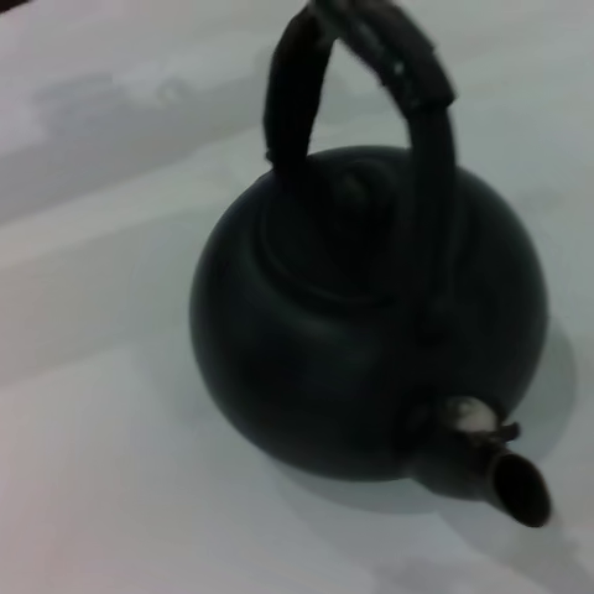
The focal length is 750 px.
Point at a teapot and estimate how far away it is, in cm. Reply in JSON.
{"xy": [369, 309], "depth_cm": 21.8}
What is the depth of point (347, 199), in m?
0.23
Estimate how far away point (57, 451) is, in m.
0.28
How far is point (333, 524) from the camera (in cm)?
25.6
